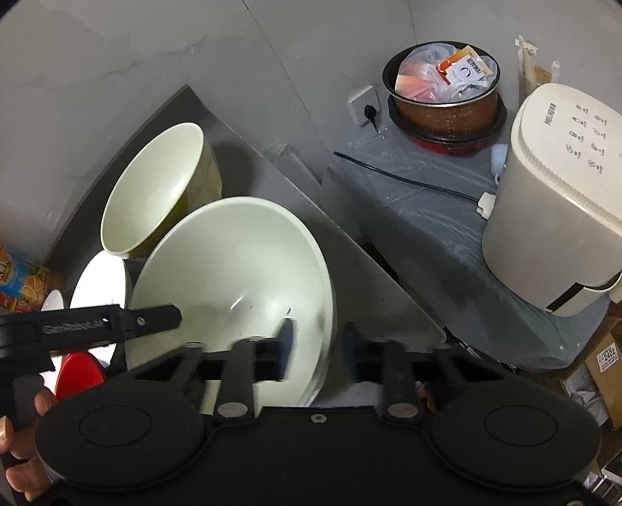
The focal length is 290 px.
relative depth the spot at pixel (x=395, y=222) wrt the brown pot @ (x=443, y=97): 11 cm
relative depth the spot at pixel (x=89, y=288) wrt the cream rice cooker @ (x=560, y=202): 12 cm
the spot at pixel (x=307, y=31) depth: 44 cm
the spot at pixel (x=217, y=149) observed depth: 34 cm
